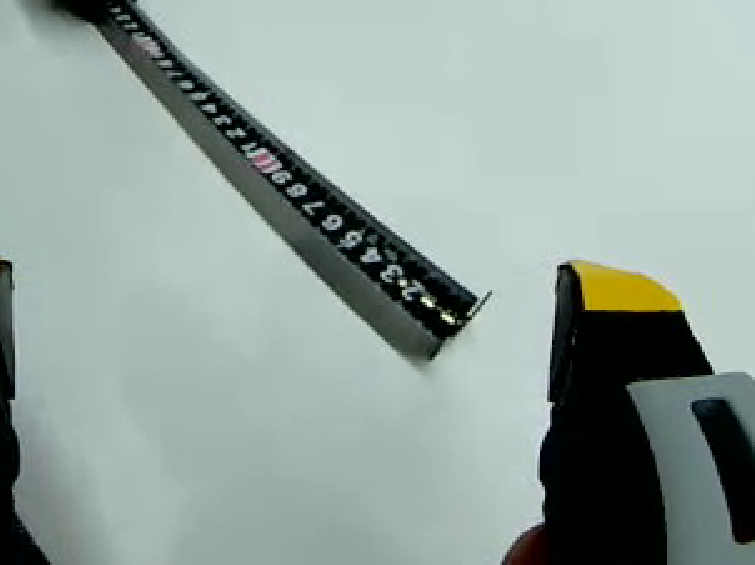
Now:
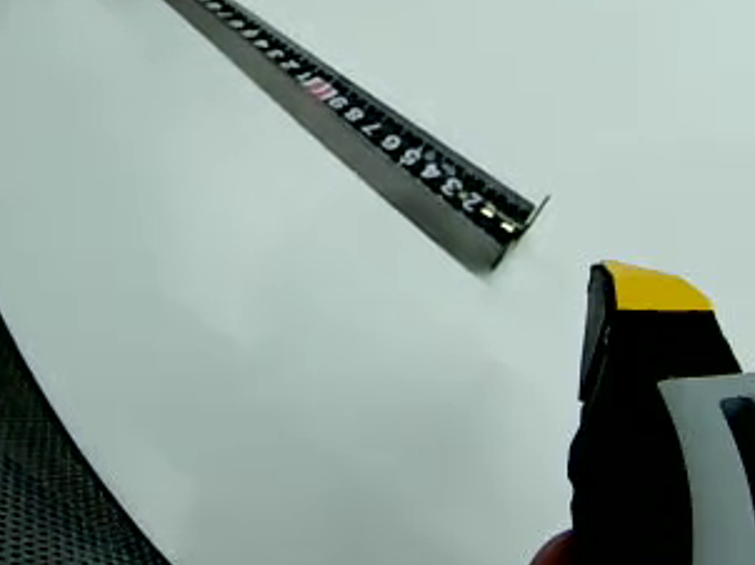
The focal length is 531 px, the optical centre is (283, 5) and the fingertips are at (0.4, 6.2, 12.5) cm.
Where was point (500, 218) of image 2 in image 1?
[440, 309]
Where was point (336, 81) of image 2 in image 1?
[281, 153]
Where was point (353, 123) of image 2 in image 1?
[294, 201]
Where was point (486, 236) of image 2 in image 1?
[424, 329]
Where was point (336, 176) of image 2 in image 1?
[274, 253]
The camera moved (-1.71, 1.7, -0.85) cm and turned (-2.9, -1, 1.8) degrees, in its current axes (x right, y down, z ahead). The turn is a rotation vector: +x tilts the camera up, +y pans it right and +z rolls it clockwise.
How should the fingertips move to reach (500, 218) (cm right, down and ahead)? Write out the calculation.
Match in image 1: (440, 309)
Lens distortion: too large to triangulate
Estimated depth ≈ 16.0 cm
Right of the camera ≈ 7.4 cm
Down from the camera ≈ 7.2 cm
Offset = (right, down, depth) - fingertips = (7.4, 7.2, 16.0) - (0.4, 6.2, 12.5) = (7.0, 1.0, 3.5) cm
Between the fingers? no
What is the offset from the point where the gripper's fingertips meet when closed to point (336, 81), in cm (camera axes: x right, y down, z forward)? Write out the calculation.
Match in image 1: (281, 153)
Lens distortion: too large to triangulate
Estimated depth ≈ 21.9 cm
Right of the camera = (x - centre x) * depth / focal length = (336 - 283) * 21.9 / 531 = 2.2 cm
Down from the camera = (y - centre y) * depth / focal length = (81 - 5) * 21.9 / 531 = 3.1 cm
Offset = (right, down, depth) - fingertips = (2.2, 3.1, 21.9) - (0.4, 6.2, 12.5) = (1.8, -3.1, 9.4) cm
Between the fingers? no
